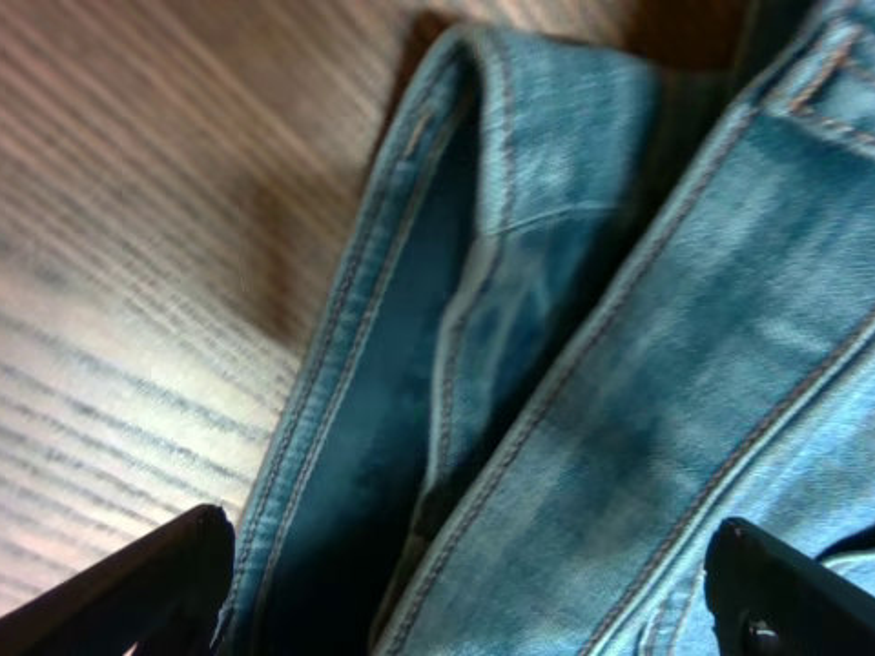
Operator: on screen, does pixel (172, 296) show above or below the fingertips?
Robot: Pixel (172, 296) appears above the fingertips in the shot.
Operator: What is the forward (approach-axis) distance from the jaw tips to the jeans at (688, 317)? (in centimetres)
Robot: Looks like 1.5 cm.
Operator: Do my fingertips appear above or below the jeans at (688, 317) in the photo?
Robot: In the photo, the fingertips are below the jeans at (688, 317).
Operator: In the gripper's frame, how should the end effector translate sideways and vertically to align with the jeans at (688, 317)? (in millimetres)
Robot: Move the gripper 35 mm to the right and 32 mm up.
